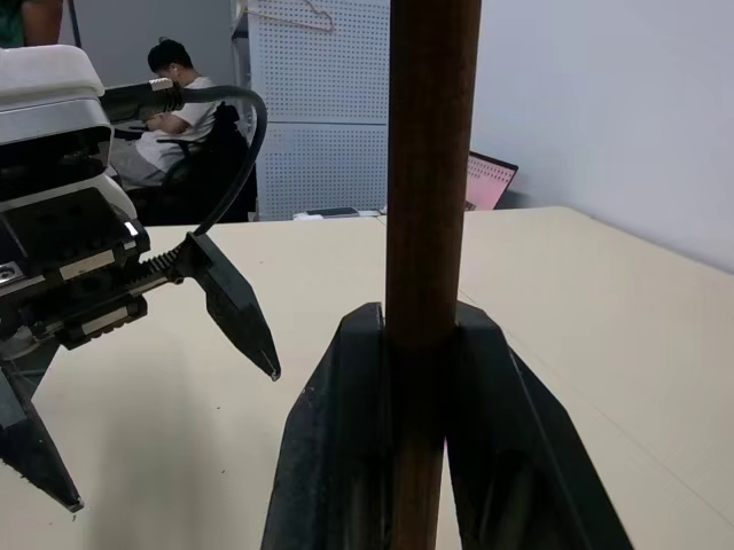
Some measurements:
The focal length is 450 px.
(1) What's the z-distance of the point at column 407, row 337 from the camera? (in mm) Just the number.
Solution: 76
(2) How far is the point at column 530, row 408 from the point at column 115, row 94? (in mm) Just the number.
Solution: 166
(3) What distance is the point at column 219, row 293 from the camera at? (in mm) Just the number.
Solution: 183
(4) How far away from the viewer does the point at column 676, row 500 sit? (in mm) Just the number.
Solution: 265
